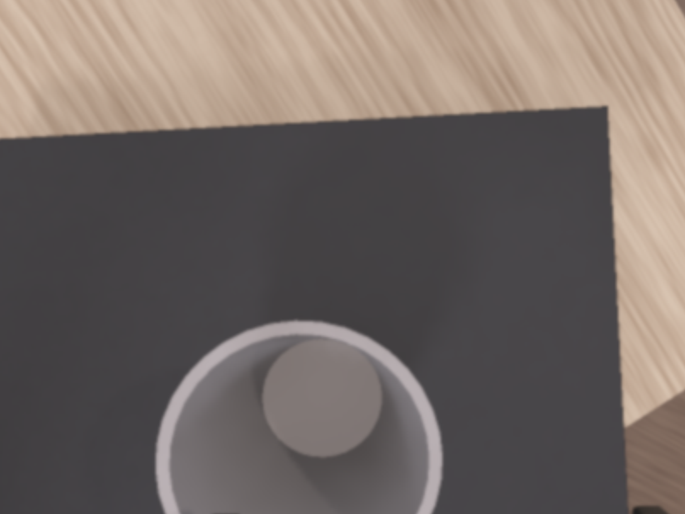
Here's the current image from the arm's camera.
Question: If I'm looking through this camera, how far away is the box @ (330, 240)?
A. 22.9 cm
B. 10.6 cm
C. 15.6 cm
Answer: A. 22.9 cm

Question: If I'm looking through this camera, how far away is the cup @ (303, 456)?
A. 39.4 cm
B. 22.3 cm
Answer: B. 22.3 cm

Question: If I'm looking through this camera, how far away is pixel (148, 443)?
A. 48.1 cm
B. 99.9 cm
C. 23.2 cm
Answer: C. 23.2 cm

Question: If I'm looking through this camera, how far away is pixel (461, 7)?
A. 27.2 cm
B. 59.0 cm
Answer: A. 27.2 cm

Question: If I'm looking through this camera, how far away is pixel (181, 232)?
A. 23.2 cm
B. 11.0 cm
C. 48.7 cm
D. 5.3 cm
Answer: A. 23.2 cm

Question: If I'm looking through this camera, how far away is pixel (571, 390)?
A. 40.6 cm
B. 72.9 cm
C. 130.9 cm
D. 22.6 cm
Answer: D. 22.6 cm

